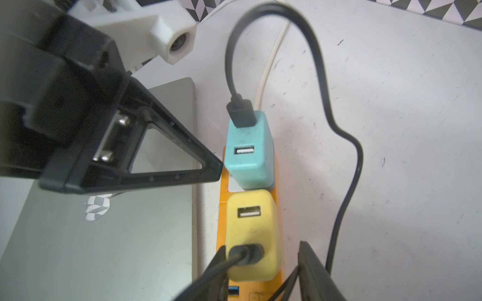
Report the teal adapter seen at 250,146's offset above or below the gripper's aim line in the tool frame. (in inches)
Go 1.8 inches up.
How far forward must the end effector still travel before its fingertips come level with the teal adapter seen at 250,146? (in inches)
Approx. 1.3 inches.
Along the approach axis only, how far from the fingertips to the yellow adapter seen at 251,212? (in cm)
Still 0.8 centimeters.
